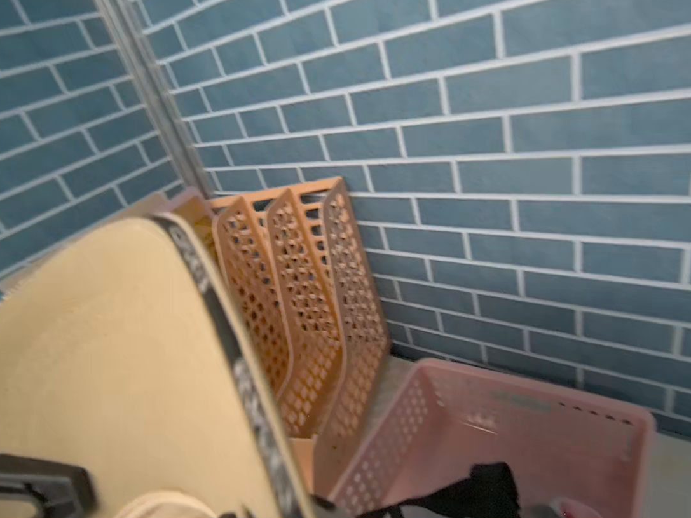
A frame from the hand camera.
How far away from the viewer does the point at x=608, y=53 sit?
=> Approximately 34.3 centimeters.
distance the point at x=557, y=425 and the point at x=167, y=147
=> Approximately 71.6 centimeters.
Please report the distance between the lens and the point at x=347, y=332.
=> Approximately 65.5 centimeters.
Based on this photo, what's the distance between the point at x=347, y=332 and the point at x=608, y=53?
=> Approximately 45.8 centimeters.
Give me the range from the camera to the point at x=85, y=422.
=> Approximately 14.3 centimeters.
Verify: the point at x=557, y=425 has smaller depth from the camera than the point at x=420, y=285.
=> Yes.
